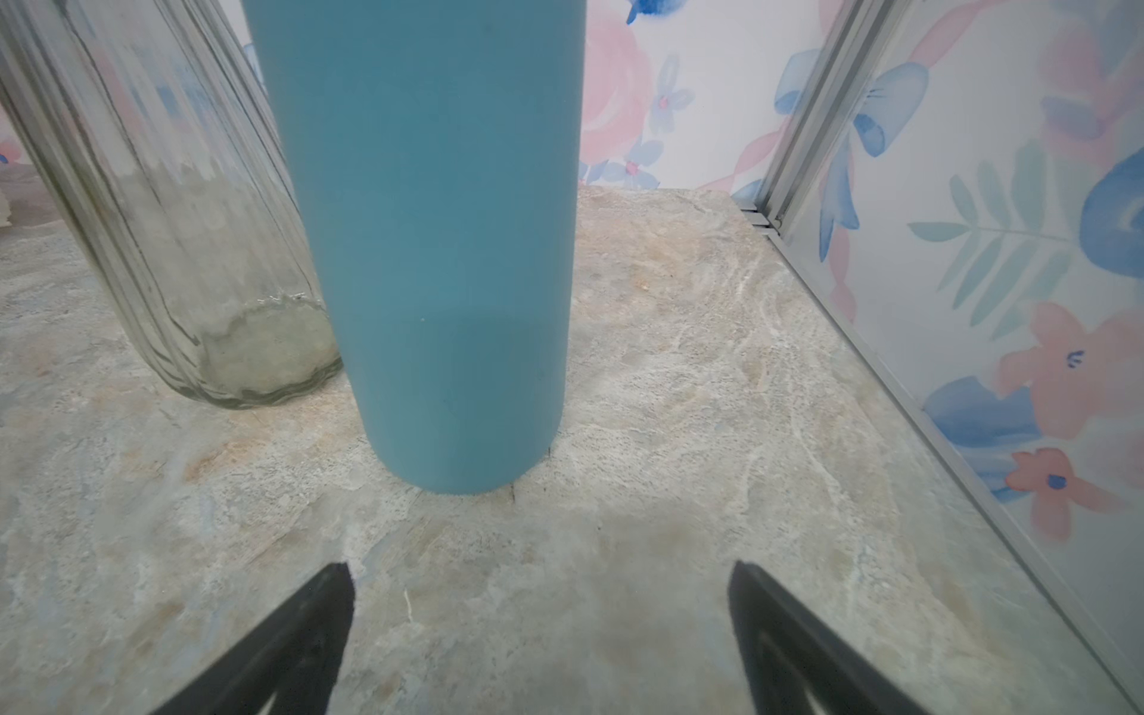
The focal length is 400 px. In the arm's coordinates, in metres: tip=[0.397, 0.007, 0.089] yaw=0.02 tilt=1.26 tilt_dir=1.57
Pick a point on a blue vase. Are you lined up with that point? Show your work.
Blue vase: pixel (426, 98)
Where the gripper would land if it went straight down: (521, 660)
Gap right in the image ≈ -0.030 m
Gap up in the image ≈ 0.070 m
Image right, in the arm's axes = (cos(yaw), sin(yaw)) = (cos(0.02), sin(0.02)) = (1.000, 0.020)
Image up, in the arm's axes = (-sin(yaw), cos(yaw)) = (-0.020, 1.000)
Move = gap right · image right + gap up · image up = -0.030 · (1.000, 0.020) + 0.070 · (-0.020, 1.000) = (-0.031, 0.069) m
Target = tip + move = (0.397, 0.007) + (-0.031, 0.069) = (0.366, 0.076) m
Length of the move = √((-0.031)² + 0.069²) = 0.076 m
Lined up (within 0.02 m)? 0.076 ≥ 0.02, so no
